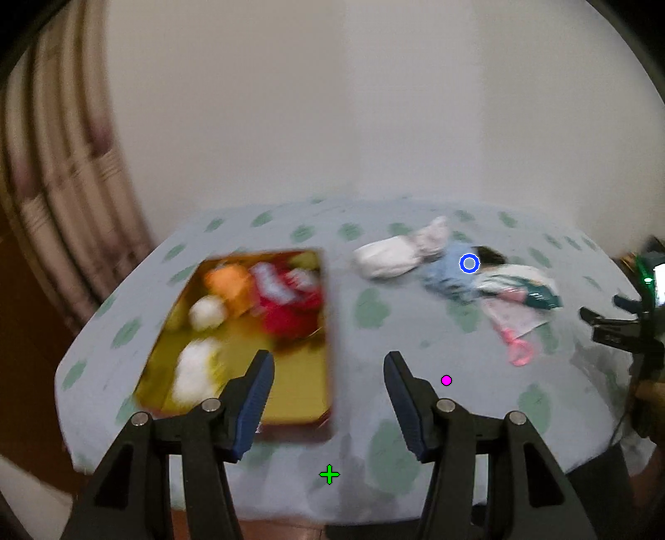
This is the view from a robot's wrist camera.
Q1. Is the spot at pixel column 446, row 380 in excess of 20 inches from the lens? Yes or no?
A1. No.

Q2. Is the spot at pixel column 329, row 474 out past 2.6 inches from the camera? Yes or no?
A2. Yes.

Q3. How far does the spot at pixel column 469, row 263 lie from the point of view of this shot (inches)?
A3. The camera is separated from the spot at pixel column 469, row 263 by 13.0 inches.

